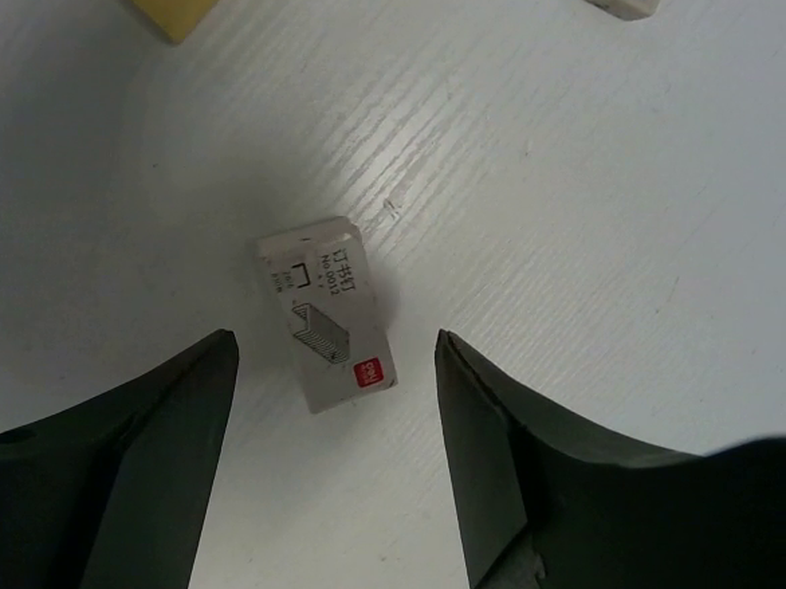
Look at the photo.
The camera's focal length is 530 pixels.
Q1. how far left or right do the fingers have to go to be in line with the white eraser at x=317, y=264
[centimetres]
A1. left 0.5 centimeters

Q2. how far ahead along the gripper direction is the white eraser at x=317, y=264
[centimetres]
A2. 1.8 centimeters

